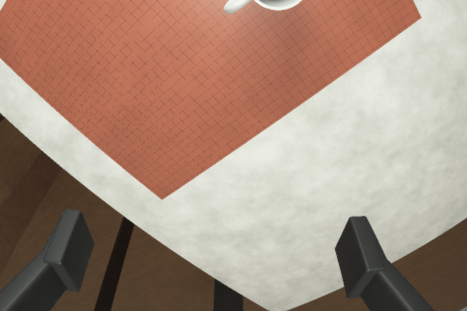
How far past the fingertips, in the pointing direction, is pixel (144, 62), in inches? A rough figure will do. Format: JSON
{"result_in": 14}

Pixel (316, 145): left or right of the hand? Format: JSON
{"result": "right"}

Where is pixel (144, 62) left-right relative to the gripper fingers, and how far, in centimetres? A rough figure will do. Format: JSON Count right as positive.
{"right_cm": -11}

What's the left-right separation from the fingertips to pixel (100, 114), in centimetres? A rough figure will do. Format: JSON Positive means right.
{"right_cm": -19}

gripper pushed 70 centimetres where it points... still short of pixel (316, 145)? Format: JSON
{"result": false}

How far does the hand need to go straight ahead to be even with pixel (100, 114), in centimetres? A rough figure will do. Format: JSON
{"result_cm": 35}

